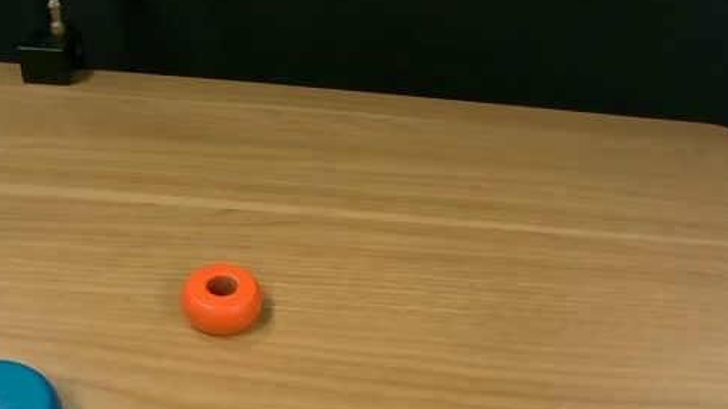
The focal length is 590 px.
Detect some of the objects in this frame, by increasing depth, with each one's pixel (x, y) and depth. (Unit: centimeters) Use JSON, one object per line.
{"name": "red ring", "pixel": [218, 299], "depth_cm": 30.9}
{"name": "black square stand", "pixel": [46, 58], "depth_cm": 55.2}

